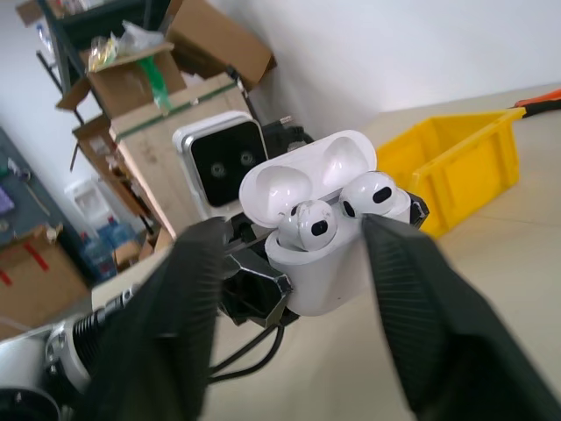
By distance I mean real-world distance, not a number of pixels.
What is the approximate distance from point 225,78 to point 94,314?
2.915ft

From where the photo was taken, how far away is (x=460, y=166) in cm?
36.3

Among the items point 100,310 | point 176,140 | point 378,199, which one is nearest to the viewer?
point 378,199

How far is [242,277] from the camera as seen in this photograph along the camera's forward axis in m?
0.131

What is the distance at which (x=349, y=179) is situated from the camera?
12.0 cm

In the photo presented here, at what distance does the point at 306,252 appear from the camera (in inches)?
4.24

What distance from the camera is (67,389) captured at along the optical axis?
243 mm

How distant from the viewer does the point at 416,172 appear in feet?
1.121

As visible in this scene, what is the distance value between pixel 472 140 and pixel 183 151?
309 mm

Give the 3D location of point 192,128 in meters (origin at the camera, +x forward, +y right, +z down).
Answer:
(0.189, -0.045, -0.045)

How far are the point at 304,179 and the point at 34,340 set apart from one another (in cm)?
27.3

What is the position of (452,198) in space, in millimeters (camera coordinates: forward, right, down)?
(372, 192, -13)

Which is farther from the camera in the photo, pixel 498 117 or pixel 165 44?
pixel 165 44

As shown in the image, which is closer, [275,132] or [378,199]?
[378,199]

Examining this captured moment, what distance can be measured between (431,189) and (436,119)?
0.170 metres

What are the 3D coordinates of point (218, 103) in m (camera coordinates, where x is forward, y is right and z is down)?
(1.022, -0.168, -0.317)

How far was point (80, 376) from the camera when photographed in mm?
260

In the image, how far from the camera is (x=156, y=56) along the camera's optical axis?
98.4cm

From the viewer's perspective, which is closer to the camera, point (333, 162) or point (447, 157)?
point (333, 162)

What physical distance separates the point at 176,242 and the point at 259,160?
124 mm

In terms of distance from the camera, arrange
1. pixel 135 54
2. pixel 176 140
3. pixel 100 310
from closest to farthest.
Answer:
pixel 176 140, pixel 100 310, pixel 135 54

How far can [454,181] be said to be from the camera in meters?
0.365

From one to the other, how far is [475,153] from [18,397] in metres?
0.450
